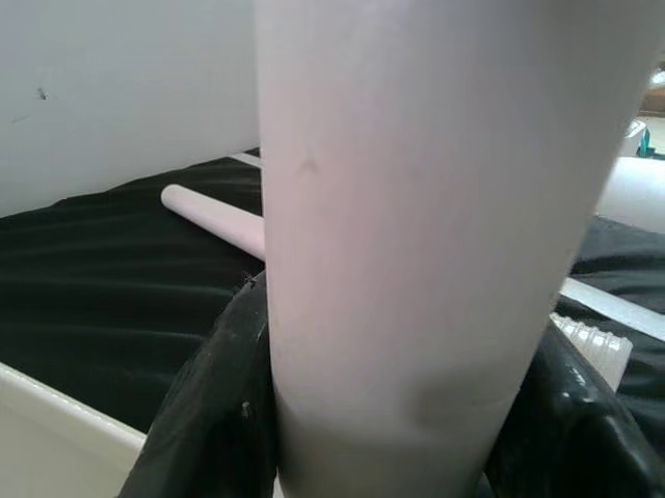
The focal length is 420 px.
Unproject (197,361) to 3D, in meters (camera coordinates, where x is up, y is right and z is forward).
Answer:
(-0.018, -0.020, 0.062)

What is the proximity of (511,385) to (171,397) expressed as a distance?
4.9 centimetres

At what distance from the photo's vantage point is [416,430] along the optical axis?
56 millimetres

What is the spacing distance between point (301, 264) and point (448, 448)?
0.03 meters

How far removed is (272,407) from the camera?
63 millimetres

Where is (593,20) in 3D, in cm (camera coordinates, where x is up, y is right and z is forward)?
(2.3, 2.7, 4.1)

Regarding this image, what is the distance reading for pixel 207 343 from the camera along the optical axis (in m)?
0.07

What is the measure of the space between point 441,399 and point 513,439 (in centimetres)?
1.7

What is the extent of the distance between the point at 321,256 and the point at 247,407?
0.076ft

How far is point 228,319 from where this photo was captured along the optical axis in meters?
0.07

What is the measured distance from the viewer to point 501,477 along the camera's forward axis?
64 mm

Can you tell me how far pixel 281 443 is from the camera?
0.216ft

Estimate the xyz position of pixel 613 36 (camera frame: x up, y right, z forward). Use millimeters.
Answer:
(21, 29, 42)

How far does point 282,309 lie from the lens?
0.06 m

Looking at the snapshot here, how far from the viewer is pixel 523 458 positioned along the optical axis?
60mm

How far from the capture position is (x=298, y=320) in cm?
5.5

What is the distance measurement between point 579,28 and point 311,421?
0.06 m
